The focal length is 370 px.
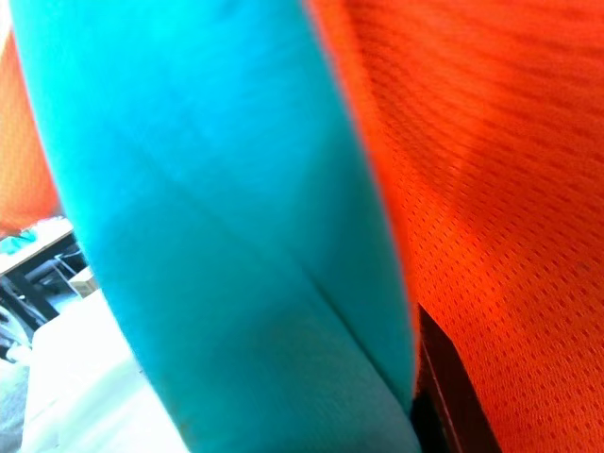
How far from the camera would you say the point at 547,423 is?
0.288 ft

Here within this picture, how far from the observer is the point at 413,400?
0.198 ft

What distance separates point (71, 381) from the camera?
0.459m

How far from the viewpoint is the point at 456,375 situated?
6.3 cm

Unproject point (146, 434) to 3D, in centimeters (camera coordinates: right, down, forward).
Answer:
(-12.4, 17.3, 30.5)

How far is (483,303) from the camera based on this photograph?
89 millimetres

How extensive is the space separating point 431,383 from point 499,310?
0.037 m

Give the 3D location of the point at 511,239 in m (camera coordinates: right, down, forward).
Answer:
(0.045, 0.003, 0.077)

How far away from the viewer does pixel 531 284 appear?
7.9 cm

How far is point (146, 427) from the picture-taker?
0.313 m

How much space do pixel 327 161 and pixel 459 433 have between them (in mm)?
47

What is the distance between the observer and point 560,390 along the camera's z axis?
84 millimetres

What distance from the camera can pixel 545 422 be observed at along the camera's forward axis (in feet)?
0.289

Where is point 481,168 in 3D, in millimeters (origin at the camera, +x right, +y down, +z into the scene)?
(36, -11, 71)
